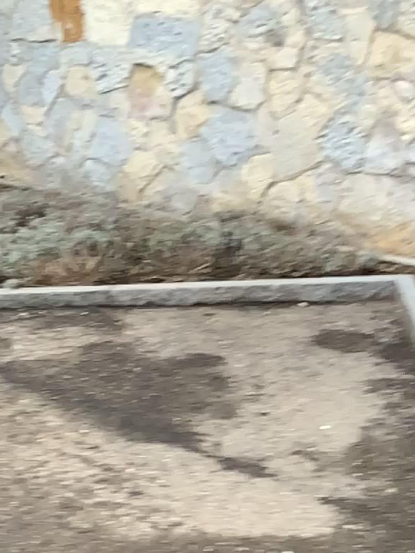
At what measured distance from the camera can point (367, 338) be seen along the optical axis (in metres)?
4.50

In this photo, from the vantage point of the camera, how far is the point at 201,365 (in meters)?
4.31

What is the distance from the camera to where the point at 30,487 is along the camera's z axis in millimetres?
3309

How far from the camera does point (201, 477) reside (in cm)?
334

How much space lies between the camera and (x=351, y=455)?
3.44m
